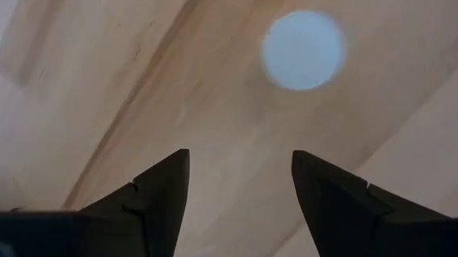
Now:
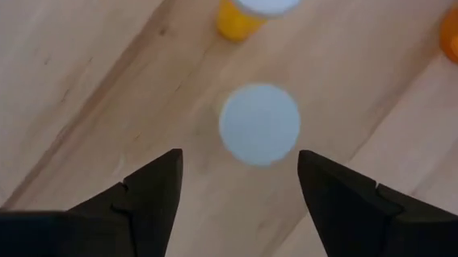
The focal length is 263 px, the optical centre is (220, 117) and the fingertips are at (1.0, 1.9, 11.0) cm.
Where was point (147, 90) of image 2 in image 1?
[204, 41]
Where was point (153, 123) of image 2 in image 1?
[210, 72]
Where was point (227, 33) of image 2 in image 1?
out of view
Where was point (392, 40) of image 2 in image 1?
out of view
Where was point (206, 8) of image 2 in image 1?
out of view
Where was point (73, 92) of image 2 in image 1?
[142, 49]
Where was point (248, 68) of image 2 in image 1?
[302, 10]
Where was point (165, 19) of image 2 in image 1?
out of view
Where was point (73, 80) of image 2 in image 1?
[141, 39]
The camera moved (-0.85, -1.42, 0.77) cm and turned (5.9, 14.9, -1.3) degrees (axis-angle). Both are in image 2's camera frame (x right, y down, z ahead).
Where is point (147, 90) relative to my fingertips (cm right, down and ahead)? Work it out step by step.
Match in image 1: (204, 41)
Lens distortion: small
Without the rotation = (204, 41) rotated by (-5.9, -14.9, 1.3) degrees = (135, 66)
Shift in y = 66 - 90 = -24 px
Pixels from centre = 66 - 117 = -51 px
Depth = (focal length × move down - pixels from centre × move ahead) / shift = (263 × (-1.42) - (-51) × 0.77) / (-24) = (-373.46 - (-39.27)) / (-24) = -334.19 / (-24) = 13.9 cm
Right of the camera = (x - centre x) × depth / focal length = (147 - 220) × 13.9 / 263 = -3.9 cm
Down from the camera = (y - centre y) × depth / focal length = (90 - 117) × 13.9 / 263 = -1.4 cm
From the fingertips = (right, down, depth) - fingertips = (-3.9, -1.4, 13.9) - (1.0, 1.9, 11.0) = (-4.9, -3.3, 2.9) cm
Would closing now pinch that exact spot? no
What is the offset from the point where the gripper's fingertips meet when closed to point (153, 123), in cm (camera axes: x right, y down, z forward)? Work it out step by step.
Match in image 1: (210, 72)
Lens distortion: small
Without the rotation = (210, 72) rotated by (-5.9, -14.9, 1.3) degrees = (141, 97)
Shift in y = 97 - 123 = -26 px
Pixels from centre = 97 - 117 = -20 px
Depth = (focal length × move down - pixels from centre × move ahead) / shift = (263 × (-1.42) - (-20) × 0.77) / (-26) = (-373.46 - (-15.4)) / (-26) = -358.06 / (-26) = 13.8 cm
Right of the camera = (x - centre x) × depth / focal length = (153 - 220) × 13.8 / 263 = -3.5 cm
Down from the camera = (y - centre y) × depth / focal length = (123 - 117) × 13.8 / 263 = 0.3 cm
From the fingertips = (right, down, depth) - fingertips = (-3.5, 0.3, 13.8) - (1.0, 1.9, 11.0) = (-4.5, -1.6, 2.8) cm
Would closing now pinch that exact spot? no
